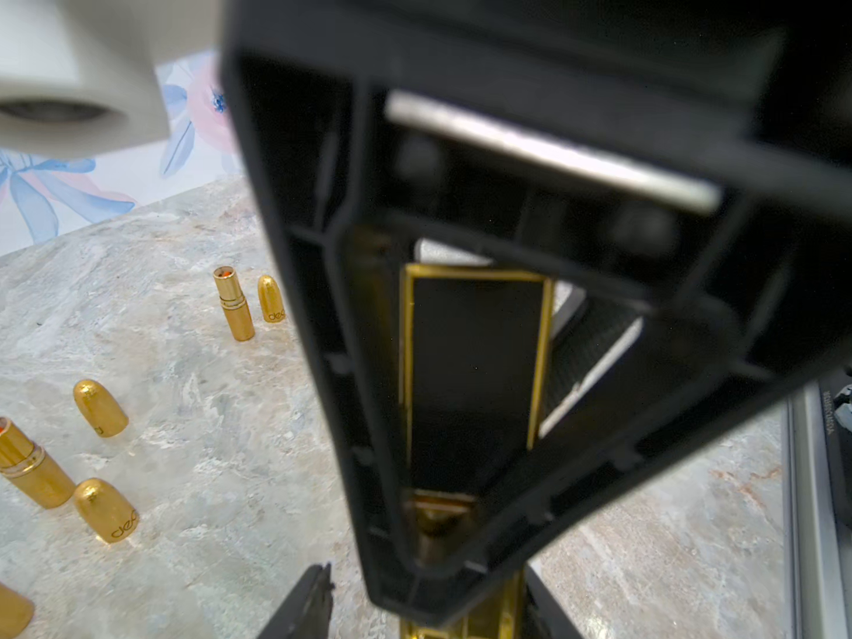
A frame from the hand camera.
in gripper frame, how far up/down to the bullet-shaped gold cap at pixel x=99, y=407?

Down: 5.7 cm

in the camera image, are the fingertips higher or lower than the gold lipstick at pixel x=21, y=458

Lower

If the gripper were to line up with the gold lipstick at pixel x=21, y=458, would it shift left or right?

Left

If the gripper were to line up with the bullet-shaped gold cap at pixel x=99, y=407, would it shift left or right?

Left

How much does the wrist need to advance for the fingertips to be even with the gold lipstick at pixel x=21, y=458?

10.2 cm

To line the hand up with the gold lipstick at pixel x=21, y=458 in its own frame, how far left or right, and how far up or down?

Left: 21.4 cm and down: 5.3 cm

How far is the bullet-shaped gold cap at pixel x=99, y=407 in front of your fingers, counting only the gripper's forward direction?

15.3 cm

